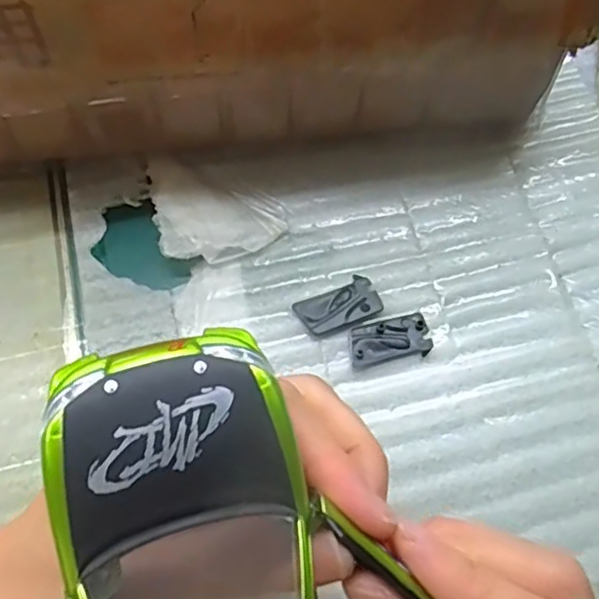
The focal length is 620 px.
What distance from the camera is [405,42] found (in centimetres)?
24.7

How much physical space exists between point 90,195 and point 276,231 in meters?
0.084

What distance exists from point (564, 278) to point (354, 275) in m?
0.091

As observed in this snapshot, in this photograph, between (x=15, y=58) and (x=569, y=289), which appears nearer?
(x=15, y=58)

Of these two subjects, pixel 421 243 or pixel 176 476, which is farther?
pixel 421 243

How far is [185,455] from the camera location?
12.4 cm

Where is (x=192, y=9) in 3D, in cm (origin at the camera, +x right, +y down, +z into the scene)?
(-3.6, -9.7, 20.6)

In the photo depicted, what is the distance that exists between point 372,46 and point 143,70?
90 millimetres

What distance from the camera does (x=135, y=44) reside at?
0.214 metres

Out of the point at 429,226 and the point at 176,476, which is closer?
the point at 176,476

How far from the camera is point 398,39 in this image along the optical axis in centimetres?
24.5

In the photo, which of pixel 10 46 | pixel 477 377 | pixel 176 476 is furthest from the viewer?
pixel 477 377

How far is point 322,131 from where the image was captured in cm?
27.5

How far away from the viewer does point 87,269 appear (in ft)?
0.848

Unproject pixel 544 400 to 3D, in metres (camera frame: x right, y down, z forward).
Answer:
(0.096, 0.040, 0.243)

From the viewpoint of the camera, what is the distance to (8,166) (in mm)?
270

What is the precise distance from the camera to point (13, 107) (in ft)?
0.710

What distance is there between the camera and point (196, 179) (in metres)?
0.272

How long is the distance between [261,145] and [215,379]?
0.560 ft

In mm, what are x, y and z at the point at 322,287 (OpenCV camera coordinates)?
(9, -5, 255)

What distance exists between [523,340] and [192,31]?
17.3 centimetres

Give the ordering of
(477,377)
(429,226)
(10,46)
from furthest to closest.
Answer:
(429,226) → (477,377) → (10,46)

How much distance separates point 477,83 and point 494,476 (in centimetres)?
16.6
